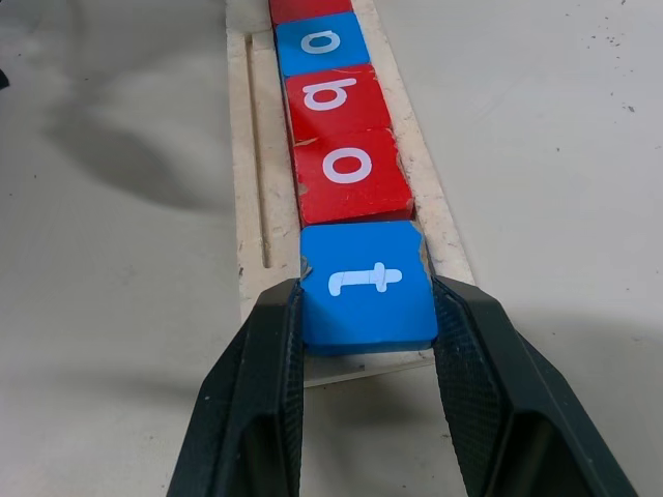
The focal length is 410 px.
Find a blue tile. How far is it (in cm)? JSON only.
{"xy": [367, 287], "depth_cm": 9.2}
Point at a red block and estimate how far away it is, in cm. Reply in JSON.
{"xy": [350, 180], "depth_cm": 11.3}
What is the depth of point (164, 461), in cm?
9.3
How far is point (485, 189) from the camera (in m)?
0.121
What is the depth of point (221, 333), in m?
0.108
